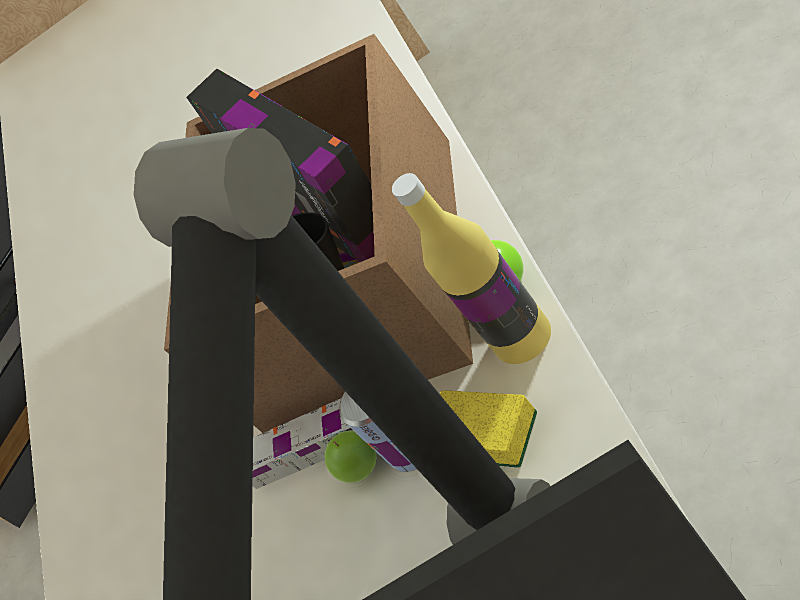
[request] Distance of the box near (x=309, y=152) from the lens in m? Round it.
[reply] 1.4
[request] Distance of point (x=293, y=443) from the lens in m? Round it.
[reply] 1.5
[request] Distance of the bottle near (x=475, y=277) from the lens in m? Round it.
[reply] 1.3
[request] Distance of point (x=358, y=158) from the lens in m? Round it.
[reply] 1.7
[request] Distance of point (x=718, y=593) from the lens in m? Round it.
[reply] 1.1
[request] Distance of point (x=440, y=155) from the lens in m? Round it.
[reply] 1.6
